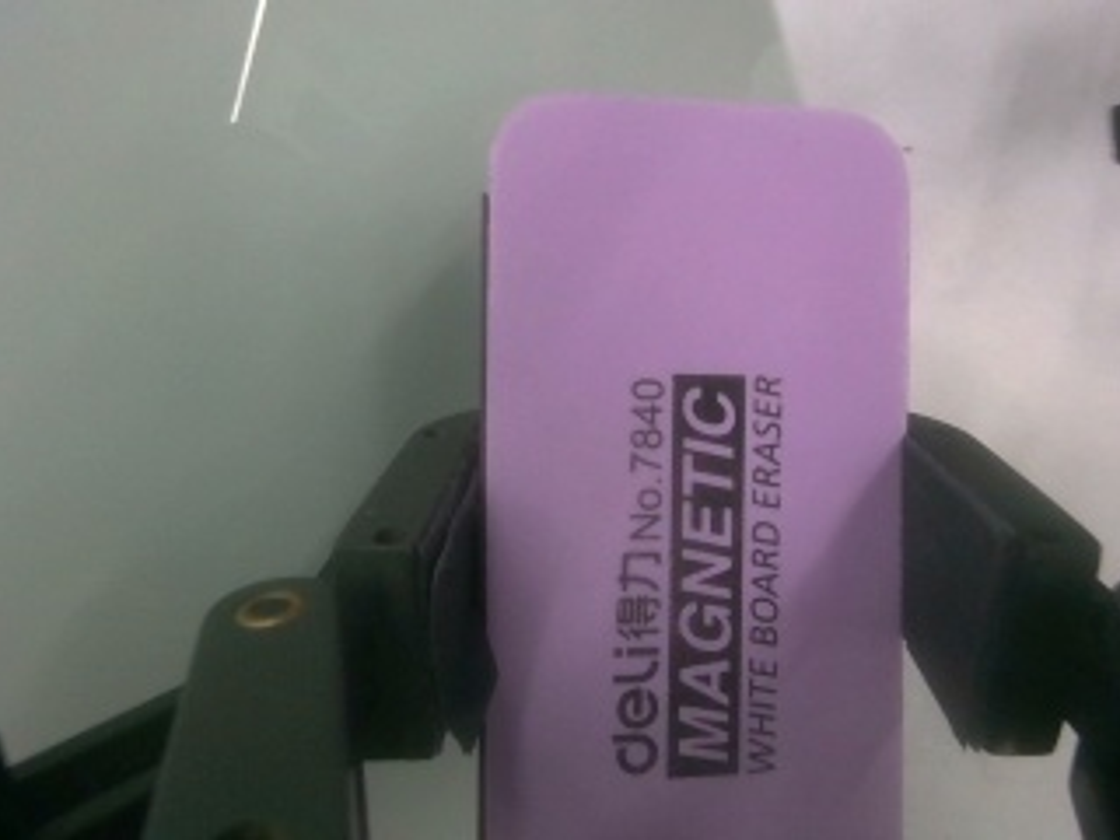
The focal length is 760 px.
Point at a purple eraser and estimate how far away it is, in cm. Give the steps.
Pixel: (698, 306)
Endpoints: (484, 468), (897, 468)
Apparent size = 897 - 484 = 413 px
Real size ≈ 4.8 cm
Depth = focal length * real size / apparent size = 760 * 4.8 / 413 = 8.8 cm
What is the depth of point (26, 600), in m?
0.236
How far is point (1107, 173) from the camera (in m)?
0.278
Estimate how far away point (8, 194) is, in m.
0.326
